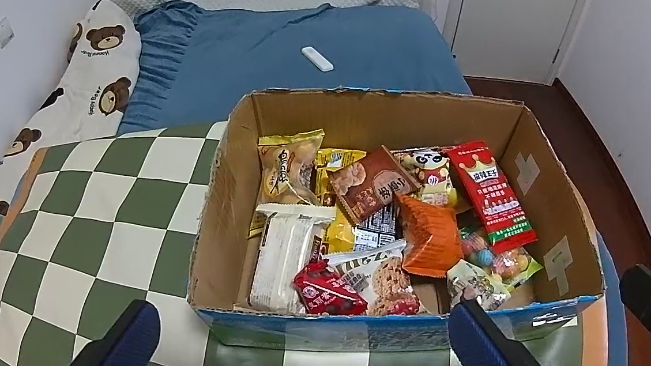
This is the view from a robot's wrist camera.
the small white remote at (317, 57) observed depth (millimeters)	1194
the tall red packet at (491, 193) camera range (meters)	0.338
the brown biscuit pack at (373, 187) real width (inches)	2.2
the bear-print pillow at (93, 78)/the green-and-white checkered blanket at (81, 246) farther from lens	bear-print pillow
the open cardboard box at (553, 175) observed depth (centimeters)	30.0
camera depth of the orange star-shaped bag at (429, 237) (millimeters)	308
